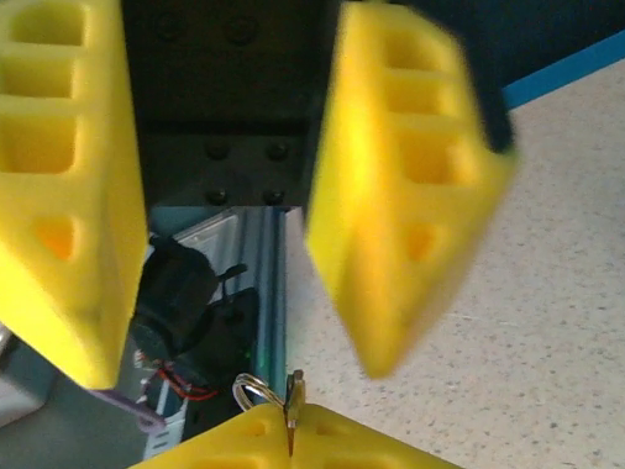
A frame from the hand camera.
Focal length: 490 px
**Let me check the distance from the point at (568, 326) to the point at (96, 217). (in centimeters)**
36.7 centimeters

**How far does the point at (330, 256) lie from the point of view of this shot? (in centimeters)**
9.6 centimeters

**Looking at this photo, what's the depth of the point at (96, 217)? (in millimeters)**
60 millimeters

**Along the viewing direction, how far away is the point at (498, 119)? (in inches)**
3.2 inches

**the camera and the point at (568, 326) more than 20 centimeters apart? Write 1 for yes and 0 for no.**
1

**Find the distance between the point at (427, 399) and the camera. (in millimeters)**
360 millimeters

